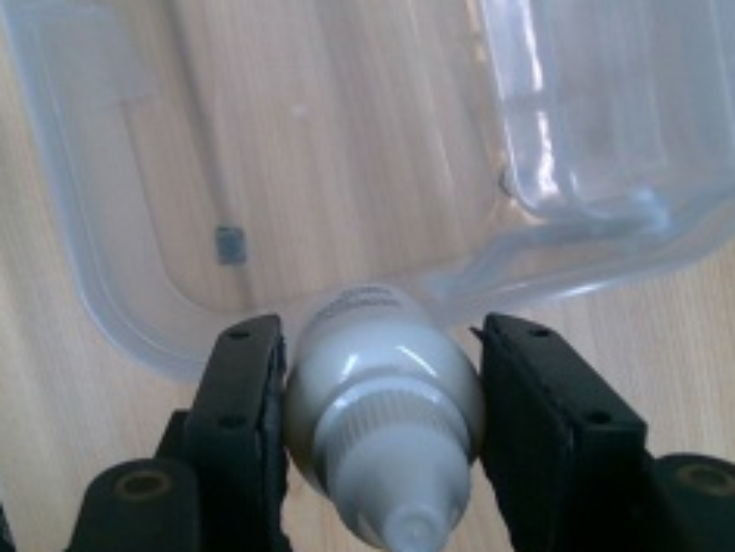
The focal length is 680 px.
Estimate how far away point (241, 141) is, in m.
0.269
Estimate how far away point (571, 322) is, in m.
0.291
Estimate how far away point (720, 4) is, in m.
0.279
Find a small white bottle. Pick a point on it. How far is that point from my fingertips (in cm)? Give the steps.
Where the fingertips would meet: pixel (379, 360), depth ~ 11.2 cm
Small white bottle: pixel (384, 400), depth ~ 8.2 cm
Forward = object depth - fingertip depth = 8.2 - 11.2 = -3.0 cm
Right of the fingertips ~ -0.2 cm
Down from the fingertips ~ 0.3 cm
Distance = sqrt(forward**2 + right**2 + down**2) = sqrt((-3.0)**2 + (-0.2)**2 + 0.3**2) = 3.0 cm
